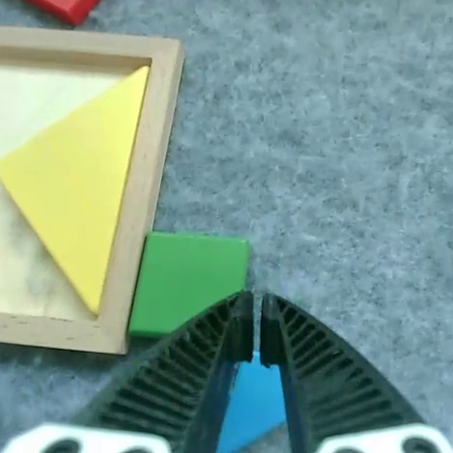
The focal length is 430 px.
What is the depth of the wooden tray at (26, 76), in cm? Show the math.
Physical size: about 12.1 cm
Opposite edges: (48, 346), (72, 32)
Size in pixels = sqrt((72 - 48)^2 + (346 - 32)^2) = 315 px
Depth = focal length * physical size / size in pixels = 430 * 12.1 / 315 = 16.5 cm
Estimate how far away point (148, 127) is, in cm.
16.3
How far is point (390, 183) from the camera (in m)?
0.165
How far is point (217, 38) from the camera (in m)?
0.185
